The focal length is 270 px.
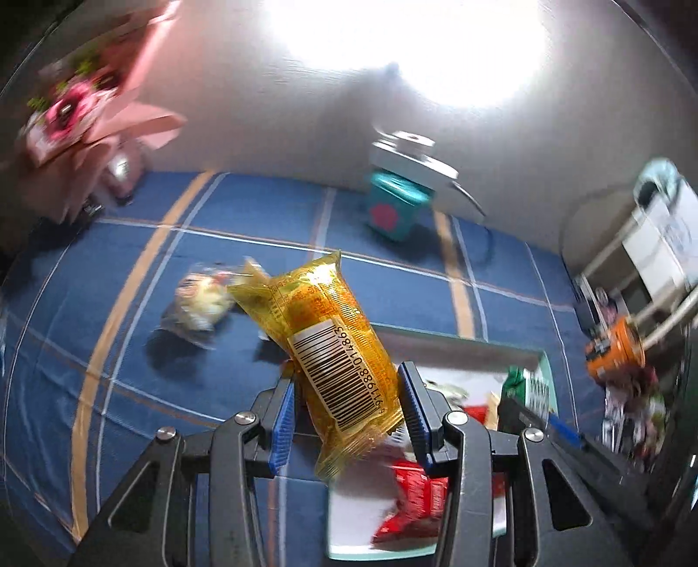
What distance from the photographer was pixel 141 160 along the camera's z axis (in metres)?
0.339

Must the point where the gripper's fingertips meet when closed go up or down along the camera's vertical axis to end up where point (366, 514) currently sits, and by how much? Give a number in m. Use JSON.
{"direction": "down", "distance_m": 0.163}

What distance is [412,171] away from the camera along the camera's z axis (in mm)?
327

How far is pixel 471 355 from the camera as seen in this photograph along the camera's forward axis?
303mm

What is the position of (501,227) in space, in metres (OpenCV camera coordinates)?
(0.322, -0.152, 0.484)

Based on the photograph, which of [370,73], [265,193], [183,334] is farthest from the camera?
[265,193]

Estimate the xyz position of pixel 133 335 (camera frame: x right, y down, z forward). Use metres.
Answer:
(-0.239, 0.040, 0.228)

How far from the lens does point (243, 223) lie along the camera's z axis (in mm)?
350

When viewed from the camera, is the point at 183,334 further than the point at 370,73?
No

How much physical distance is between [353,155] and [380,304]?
25.0 cm

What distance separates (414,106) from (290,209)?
247 mm

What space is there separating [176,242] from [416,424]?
363 millimetres

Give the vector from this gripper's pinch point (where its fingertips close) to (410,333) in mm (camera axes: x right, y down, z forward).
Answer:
(67, 2, 150)

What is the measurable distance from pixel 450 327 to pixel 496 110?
34.4 cm

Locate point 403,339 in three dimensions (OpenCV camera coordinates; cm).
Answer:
(6.0, 4.4, 28.5)

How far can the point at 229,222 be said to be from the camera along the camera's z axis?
0.345 metres

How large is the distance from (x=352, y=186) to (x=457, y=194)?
0.195 meters

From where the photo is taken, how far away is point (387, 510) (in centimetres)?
19.3

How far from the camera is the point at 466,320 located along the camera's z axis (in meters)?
0.339

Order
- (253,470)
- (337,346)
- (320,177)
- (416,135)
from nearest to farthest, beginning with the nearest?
1. (253,470)
2. (337,346)
3. (416,135)
4. (320,177)

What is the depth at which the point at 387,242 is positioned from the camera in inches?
15.23

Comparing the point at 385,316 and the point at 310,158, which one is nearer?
the point at 385,316

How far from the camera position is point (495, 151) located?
0.352m

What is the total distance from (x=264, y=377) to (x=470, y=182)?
447 mm

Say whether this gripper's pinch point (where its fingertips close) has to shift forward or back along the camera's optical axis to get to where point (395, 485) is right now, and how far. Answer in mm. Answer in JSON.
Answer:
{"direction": "forward", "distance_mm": 78}

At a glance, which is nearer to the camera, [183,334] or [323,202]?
[183,334]

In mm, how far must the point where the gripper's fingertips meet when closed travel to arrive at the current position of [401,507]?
154
